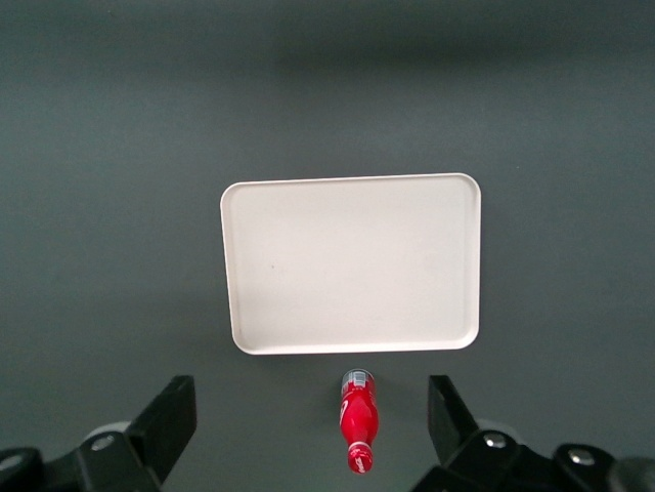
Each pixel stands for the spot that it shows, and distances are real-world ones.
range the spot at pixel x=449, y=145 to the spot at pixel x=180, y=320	0.49 metres.
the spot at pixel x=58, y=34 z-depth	0.56 metres.
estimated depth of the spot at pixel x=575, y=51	0.54 metres.
